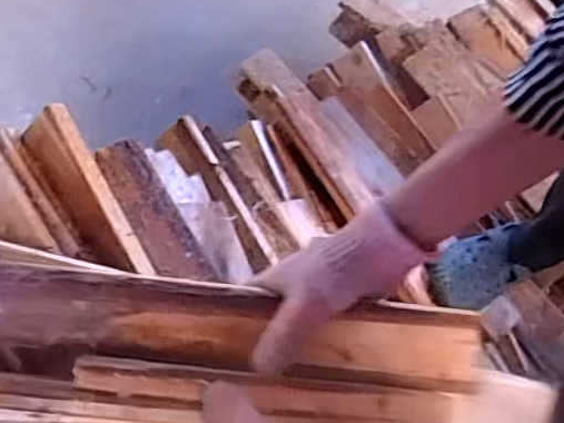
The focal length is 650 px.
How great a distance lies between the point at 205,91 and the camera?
2.093 metres

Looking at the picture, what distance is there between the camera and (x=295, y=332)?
1.508 ft

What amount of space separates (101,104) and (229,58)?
0.439 meters

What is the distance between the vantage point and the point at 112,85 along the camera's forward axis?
207.0 cm

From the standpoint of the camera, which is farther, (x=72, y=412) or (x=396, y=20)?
(x=396, y=20)

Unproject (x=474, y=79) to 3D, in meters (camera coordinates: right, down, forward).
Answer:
(0.317, -0.218, 1.059)

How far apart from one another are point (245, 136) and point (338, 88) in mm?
211

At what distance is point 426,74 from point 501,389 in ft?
2.138

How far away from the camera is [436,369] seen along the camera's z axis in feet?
1.655

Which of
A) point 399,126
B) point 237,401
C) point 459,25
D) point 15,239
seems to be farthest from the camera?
point 459,25

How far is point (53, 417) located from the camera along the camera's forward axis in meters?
0.442

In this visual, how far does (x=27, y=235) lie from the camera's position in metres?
0.554

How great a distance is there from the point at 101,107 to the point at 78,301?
5.617 ft

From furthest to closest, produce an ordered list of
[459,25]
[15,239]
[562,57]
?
[459,25], [15,239], [562,57]

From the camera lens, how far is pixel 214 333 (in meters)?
0.487

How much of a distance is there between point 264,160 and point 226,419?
0.555 m

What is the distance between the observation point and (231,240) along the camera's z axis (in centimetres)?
69.6

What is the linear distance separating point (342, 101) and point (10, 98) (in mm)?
1416

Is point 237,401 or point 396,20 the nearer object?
point 237,401

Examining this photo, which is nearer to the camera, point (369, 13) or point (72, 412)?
point (72, 412)

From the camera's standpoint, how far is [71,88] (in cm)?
205.8

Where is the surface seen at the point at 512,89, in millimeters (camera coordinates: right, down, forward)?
(143, -76, 399)

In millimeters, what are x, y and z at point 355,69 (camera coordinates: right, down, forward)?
(125, -242, 1096)
